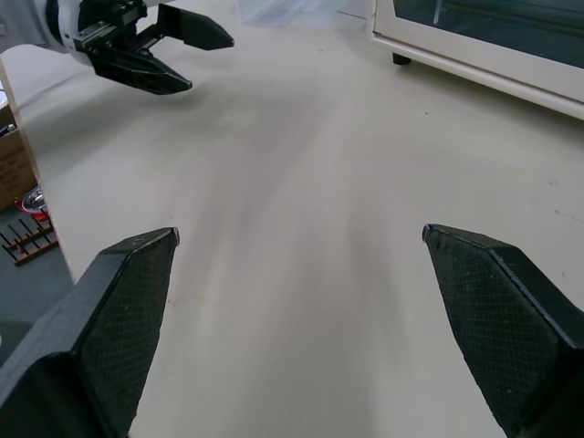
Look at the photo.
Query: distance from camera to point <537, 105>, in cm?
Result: 27.2 centimeters.
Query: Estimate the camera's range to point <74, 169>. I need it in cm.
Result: 27.5 centimeters.
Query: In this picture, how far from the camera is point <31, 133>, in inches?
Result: 12.6 inches.
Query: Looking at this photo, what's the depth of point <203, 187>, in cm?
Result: 24.7 centimeters.
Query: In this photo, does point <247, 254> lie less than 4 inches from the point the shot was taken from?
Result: No.
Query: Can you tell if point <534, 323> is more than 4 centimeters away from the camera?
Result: Yes.
